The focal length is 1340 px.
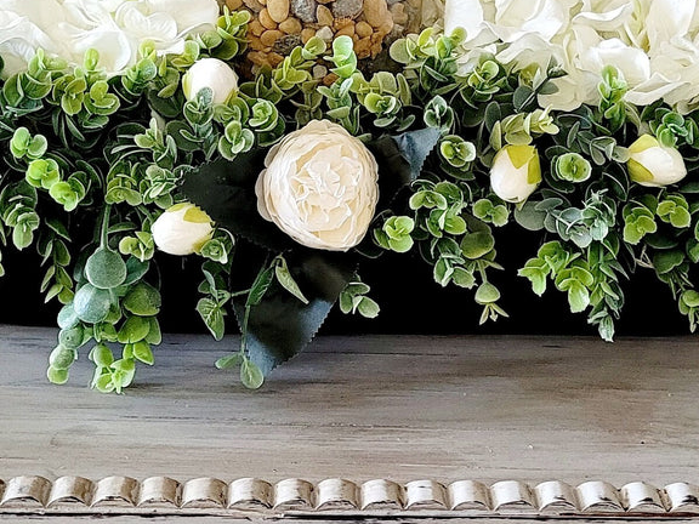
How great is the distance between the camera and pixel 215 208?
687 millimetres

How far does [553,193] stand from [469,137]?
0.06 metres

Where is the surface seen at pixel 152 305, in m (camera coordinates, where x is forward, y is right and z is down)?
(0.71, -0.10, 0.02)

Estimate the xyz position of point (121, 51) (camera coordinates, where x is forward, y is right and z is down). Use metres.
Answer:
(0.72, -0.12, -0.11)

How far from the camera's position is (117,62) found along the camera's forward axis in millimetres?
718

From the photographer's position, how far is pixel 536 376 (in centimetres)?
74

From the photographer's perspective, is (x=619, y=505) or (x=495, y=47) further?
(x=495, y=47)

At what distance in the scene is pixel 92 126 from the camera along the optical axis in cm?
70

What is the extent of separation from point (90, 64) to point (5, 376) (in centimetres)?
17

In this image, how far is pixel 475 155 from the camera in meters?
0.71

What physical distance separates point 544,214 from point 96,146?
9.5 inches

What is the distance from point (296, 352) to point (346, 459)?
8 cm

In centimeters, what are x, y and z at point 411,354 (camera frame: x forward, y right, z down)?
(77, 4, 5)

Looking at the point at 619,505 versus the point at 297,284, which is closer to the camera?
the point at 619,505

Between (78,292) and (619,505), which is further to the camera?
(78,292)

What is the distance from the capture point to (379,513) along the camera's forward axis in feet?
1.91

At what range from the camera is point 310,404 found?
2.32ft

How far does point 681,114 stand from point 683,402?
0.51 ft

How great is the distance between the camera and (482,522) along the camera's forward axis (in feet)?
1.91

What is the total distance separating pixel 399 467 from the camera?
651mm

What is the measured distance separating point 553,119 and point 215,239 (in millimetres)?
197
